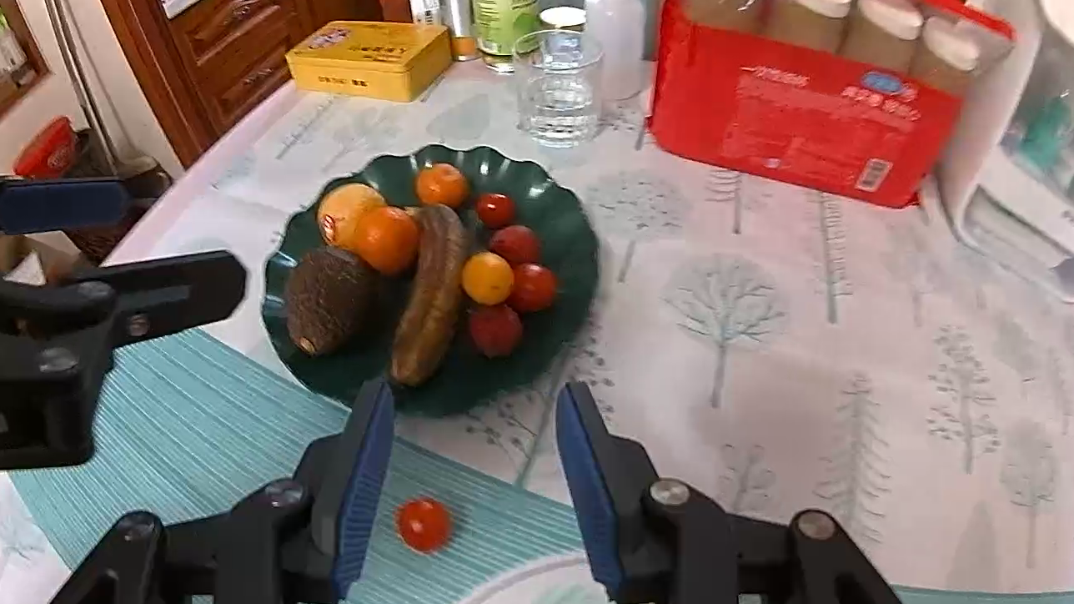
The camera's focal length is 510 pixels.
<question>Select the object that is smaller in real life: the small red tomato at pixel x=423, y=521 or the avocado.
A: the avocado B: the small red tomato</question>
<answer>B</answer>
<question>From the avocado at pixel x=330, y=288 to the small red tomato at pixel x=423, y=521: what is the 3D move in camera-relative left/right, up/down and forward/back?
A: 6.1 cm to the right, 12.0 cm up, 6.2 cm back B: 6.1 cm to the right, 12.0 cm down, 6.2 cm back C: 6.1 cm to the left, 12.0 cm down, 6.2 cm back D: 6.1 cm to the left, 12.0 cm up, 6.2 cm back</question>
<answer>B</answer>
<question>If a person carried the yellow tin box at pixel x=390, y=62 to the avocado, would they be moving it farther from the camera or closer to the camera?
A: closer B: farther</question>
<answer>A</answer>
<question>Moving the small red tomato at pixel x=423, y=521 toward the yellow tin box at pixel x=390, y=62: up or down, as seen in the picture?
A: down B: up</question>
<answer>B</answer>
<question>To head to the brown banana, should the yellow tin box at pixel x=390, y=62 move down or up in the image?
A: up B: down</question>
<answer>B</answer>
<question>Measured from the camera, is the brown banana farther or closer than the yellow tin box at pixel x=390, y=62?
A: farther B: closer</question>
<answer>B</answer>
